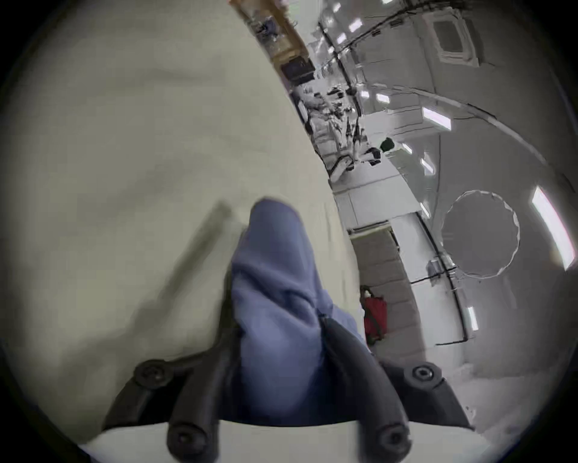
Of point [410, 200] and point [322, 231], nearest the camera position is point [322, 231].
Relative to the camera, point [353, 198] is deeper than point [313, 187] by 272 centimeters.
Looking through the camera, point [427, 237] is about 583 centimeters away.
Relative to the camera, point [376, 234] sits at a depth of 129 centimeters.
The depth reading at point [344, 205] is 322 centimeters.
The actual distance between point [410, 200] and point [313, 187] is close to 301 centimeters.
